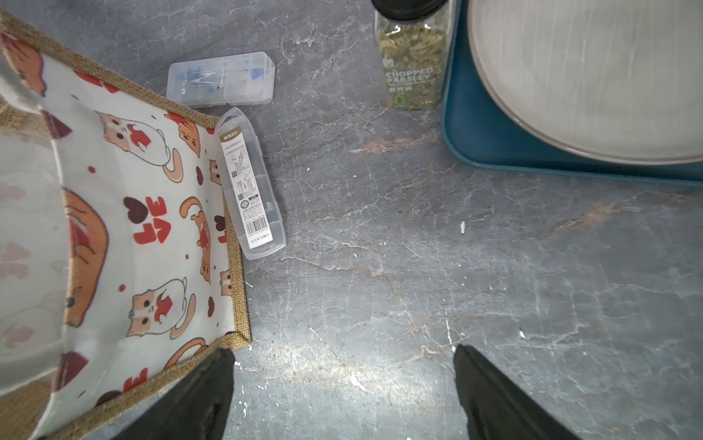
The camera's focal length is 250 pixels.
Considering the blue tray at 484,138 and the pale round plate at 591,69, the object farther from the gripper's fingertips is the pale round plate.
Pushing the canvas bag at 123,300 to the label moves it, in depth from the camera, farther
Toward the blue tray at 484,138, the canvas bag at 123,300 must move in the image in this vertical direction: up.
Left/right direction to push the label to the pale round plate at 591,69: right.
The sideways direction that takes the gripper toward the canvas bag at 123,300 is left.
